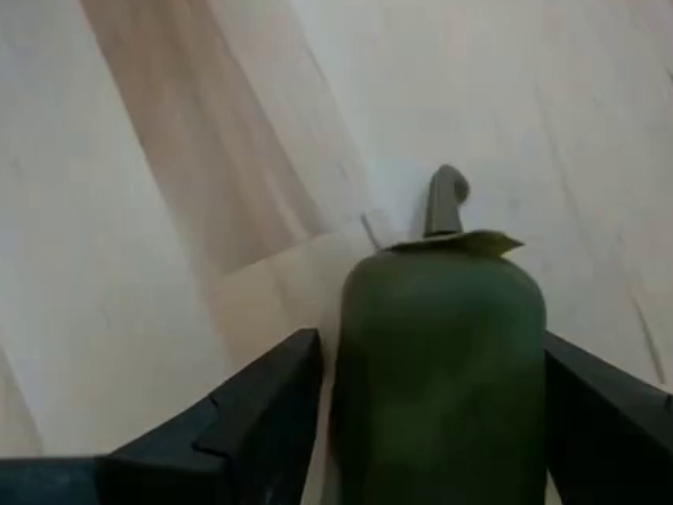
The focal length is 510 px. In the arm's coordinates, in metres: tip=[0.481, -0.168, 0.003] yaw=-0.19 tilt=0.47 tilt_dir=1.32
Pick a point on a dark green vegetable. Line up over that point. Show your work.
Dark green vegetable: at (444, 373)
Spot straight below the gripper: (422, 355)
Gap right in the picture ≈ 0.001 m
Gap up in the picture ≈ -0.002 m
Picture right, in the arm's axes = (cos(yaw), sin(yaw)) = (cos(-0.19), sin(-0.19)) = (0.982, -0.189)
Picture up, in the arm's axes = (-sin(yaw), cos(yaw)) = (0.189, 0.982)
Move = gap right × picture right + gap up × picture up = 0.001 × (0.982, -0.189) + (-0.002) × (0.189, 0.982) = (0.001, -0.002) m
Goal = tip + move = (0.481, -0.168) + (0.001, -0.002) = (0.482, -0.170) m
Length of the move = √(0.001² + (-0.002)²) = 0.002 m
Already lined up (within 0.02 m)? 0.002 < 0.02, so yes
